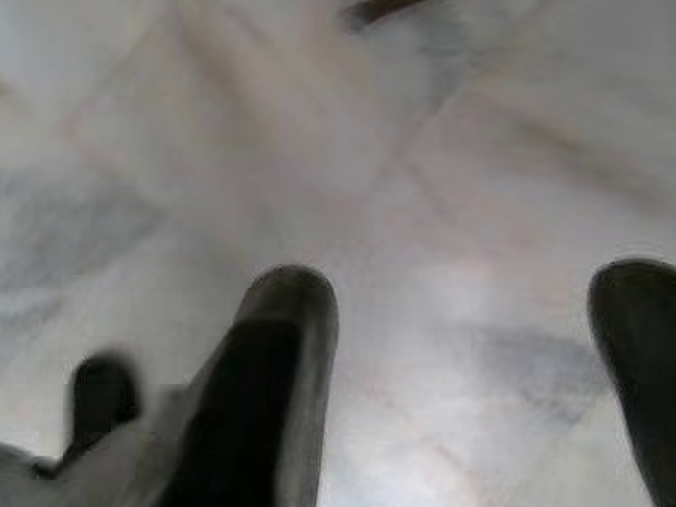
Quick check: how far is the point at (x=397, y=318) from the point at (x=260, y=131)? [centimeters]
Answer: 25.4 centimeters
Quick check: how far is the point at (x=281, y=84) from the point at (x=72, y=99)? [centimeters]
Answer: 22.8 centimeters
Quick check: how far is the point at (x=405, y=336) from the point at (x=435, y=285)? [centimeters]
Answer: 6.5 centimeters
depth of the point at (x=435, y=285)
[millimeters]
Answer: 656 millimeters
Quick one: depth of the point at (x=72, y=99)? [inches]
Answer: 26.6 inches
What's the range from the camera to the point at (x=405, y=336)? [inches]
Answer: 25.5 inches
